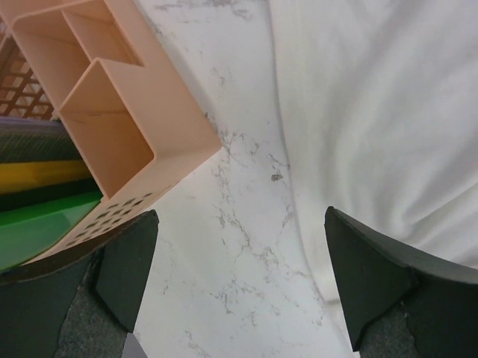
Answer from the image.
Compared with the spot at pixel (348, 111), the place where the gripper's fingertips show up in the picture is lower.
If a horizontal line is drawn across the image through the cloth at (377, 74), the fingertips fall below it.
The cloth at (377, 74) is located 15cm from the end effector's fingertips.
